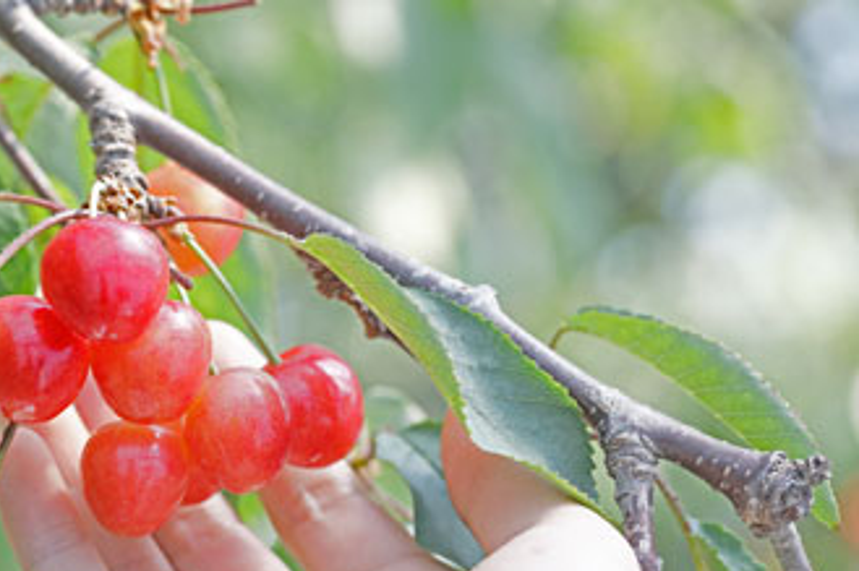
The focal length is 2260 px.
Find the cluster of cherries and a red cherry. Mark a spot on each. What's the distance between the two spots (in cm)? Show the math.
Cluster of cherries: pixel (157, 381), depth: about 38.5 cm
Red cherry: pixel (105, 277), depth: about 36.6 cm
Difference across the image: about 1.8 cm
Depth difference = 38.5 - 36.6 = 1.9 cm
Distance = sqrt(difference across the image^2 + depth difference^2) = sqrt(1.8^2 + 1.9^2) = 2.6 cm
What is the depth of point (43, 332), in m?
0.381
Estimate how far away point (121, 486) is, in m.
0.395
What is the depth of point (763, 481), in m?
0.381
